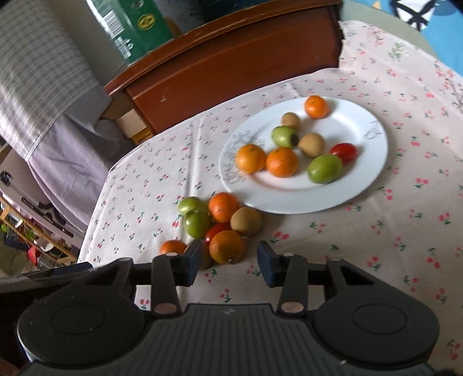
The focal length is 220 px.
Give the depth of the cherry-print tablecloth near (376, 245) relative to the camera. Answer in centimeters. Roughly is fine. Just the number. 14
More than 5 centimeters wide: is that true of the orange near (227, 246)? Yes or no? no
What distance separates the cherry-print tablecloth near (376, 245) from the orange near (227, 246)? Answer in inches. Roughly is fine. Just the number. 5
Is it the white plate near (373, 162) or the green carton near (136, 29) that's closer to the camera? white plate
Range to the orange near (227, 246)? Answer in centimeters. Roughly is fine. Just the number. 17
